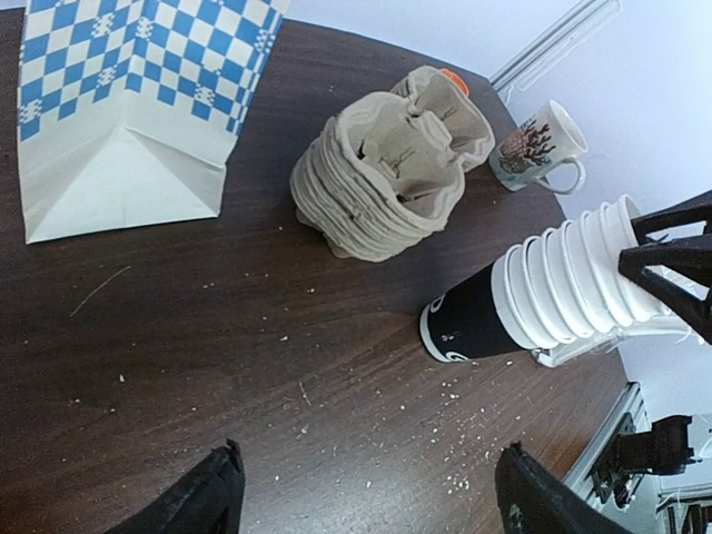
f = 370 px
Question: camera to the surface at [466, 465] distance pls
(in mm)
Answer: 318 mm

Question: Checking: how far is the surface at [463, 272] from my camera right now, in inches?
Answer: 16.2 in

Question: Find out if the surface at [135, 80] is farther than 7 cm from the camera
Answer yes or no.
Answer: yes

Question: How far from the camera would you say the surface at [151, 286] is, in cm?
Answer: 23.0 cm

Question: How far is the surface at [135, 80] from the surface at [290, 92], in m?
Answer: 0.233 m

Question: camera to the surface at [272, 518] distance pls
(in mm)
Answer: 214 mm

